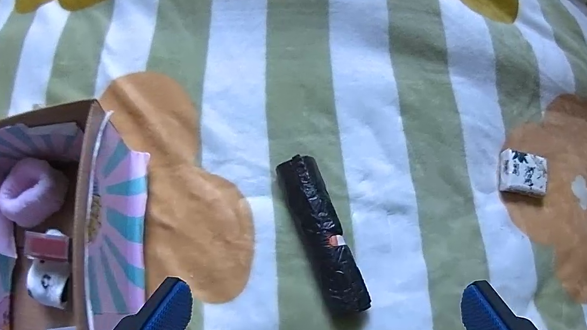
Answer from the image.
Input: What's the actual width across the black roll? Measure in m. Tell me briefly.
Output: Close to 0.04 metres.
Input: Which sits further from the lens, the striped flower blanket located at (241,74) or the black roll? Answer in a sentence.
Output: The farther one is the striped flower blanket.
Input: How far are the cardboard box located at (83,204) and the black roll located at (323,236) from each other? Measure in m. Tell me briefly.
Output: ~0.19 metres
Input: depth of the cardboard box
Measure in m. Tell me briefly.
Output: Roughly 0.18 metres from the viewpoint.
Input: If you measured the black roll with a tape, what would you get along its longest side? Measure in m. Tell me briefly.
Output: Roughly 0.14 metres at its longest.
